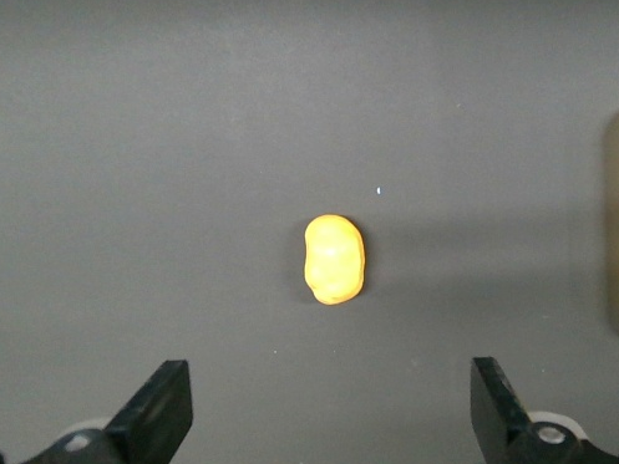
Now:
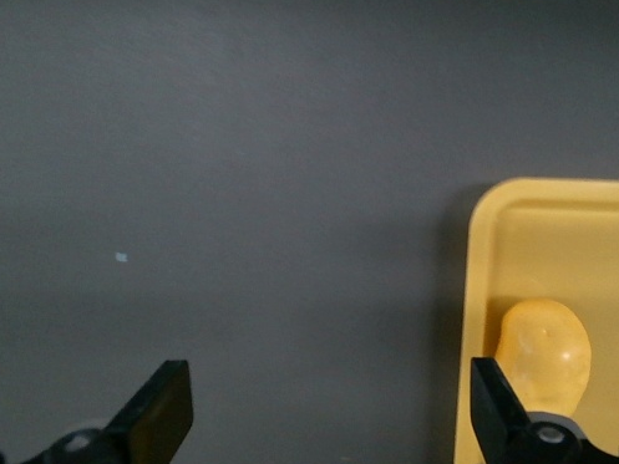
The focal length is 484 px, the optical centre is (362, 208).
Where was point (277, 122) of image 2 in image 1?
[484, 81]
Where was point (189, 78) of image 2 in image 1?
[421, 58]
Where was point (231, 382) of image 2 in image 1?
[463, 271]
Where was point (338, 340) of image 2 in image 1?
[537, 231]
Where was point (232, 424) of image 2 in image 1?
[466, 302]
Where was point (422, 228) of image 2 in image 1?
[591, 143]
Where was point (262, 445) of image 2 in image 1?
[488, 315]
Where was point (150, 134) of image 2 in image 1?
[396, 101]
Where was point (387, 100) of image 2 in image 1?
[560, 56]
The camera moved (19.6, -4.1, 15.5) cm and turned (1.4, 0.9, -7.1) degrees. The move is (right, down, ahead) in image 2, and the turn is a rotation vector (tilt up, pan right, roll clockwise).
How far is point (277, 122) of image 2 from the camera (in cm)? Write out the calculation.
Same point in image 1: (484, 81)
Lens distortion: small
Corrected for the turn = (484, 81) rotated by (-1.4, -0.9, 7.1) degrees = (489, 109)
Parallax in x = 489 - 277 = 212 px
Pixels from centre = 489 - 362 = 127 px
Depth = (focal length * move right - pixels from centre * move ahead) / parallax = (484 * 19.6 - 127 * 15.5) / 212 = (9486.4 - 1968.5) / 212 = 7517.9 / 212 = 35.5 cm
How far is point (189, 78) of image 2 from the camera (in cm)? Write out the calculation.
Same point in image 1: (421, 58)
Lens distortion: small
Corrected for the turn = (421, 58) rotated by (-1.4, -0.9, 7.1) degrees = (430, 79)
Parallax in x = 430 - 189 = 241 px
Pixels from centre = 430 - 362 = 68 px
Depth = (focal length * move right - pixels from centre * move ahead) / parallax = (484 * 19.6 - 68 * 15.5) / 241 = (9486.4 - 1054) / 241 = 8432.4 / 241 = 35.0 cm
